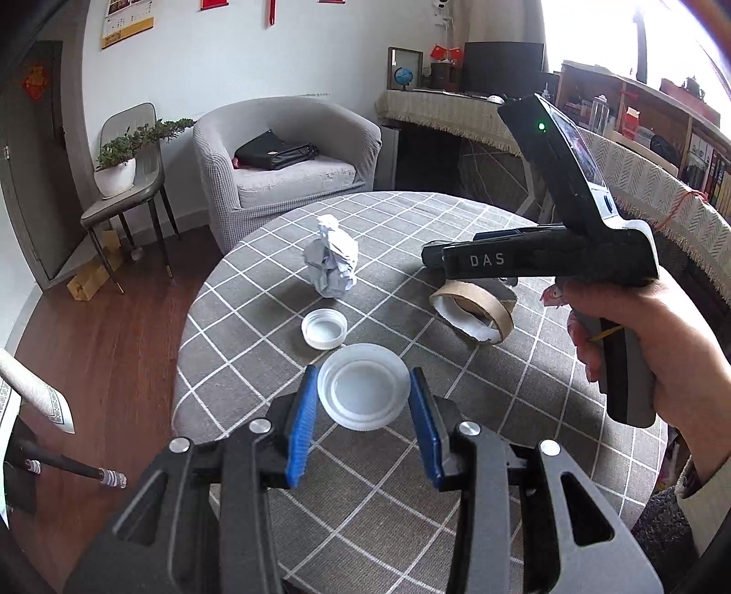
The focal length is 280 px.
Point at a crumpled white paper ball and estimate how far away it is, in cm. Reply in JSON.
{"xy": [333, 264], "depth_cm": 19.6}
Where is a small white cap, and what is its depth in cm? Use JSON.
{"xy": [324, 328], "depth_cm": 19.9}
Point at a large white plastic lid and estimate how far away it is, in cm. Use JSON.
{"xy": [364, 386], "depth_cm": 12.0}
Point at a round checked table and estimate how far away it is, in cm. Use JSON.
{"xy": [411, 479], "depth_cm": 12.4}
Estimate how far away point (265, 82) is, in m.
1.050
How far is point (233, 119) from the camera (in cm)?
100.9
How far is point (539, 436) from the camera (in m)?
0.137
